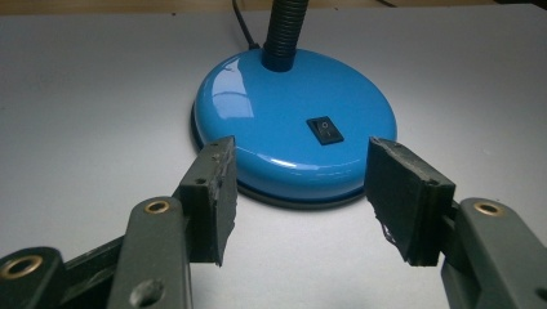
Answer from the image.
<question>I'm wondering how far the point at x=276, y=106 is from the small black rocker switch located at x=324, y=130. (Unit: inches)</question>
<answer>1.4 inches.</answer>
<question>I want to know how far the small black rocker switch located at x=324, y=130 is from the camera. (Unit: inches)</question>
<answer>6.6 inches.</answer>
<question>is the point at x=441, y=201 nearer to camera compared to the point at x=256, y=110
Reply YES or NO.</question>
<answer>YES.</answer>
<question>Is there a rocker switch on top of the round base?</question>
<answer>Yes, a rocker switch is set into the top of the round base.</answer>
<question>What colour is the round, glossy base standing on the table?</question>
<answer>Bright blue</answer>
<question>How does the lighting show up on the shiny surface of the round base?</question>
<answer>It makes bright, pale reflections, including a patch on the left side of the base.</answer>
